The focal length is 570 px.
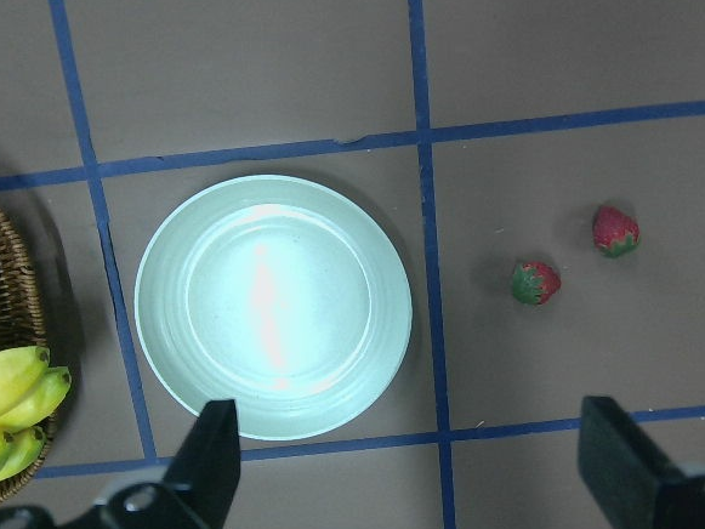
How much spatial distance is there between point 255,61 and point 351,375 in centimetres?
23.6

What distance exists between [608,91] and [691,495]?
1.175 ft

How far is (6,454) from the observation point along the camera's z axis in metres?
0.377

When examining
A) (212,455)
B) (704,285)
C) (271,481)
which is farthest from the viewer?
(271,481)

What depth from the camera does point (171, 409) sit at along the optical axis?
453mm

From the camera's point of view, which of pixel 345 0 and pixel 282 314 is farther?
pixel 282 314

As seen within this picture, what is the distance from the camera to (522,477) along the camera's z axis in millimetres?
464

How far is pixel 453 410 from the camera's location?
1.479ft

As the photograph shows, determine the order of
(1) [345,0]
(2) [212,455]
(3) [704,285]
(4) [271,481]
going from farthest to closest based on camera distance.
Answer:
1. (4) [271,481]
2. (3) [704,285]
3. (1) [345,0]
4. (2) [212,455]

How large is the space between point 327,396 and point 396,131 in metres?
0.204

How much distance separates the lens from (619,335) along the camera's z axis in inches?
17.09

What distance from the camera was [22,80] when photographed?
1.307 feet

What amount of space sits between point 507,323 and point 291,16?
0.270m

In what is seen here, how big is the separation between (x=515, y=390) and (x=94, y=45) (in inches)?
15.64

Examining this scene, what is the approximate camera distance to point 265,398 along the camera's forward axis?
0.437m

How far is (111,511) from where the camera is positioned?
9.6 centimetres

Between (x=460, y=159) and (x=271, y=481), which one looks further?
(x=271, y=481)

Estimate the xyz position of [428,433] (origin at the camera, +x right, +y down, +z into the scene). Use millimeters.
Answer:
(62, 137, 456)

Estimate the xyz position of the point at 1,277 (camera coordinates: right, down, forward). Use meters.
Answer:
(-0.256, 0.009, 0.420)

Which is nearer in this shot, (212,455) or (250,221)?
(212,455)

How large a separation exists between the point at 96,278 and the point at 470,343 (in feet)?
0.943

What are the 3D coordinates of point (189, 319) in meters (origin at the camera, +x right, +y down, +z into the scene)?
(-0.121, 0.041, 0.425)

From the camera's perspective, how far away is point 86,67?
39.6cm
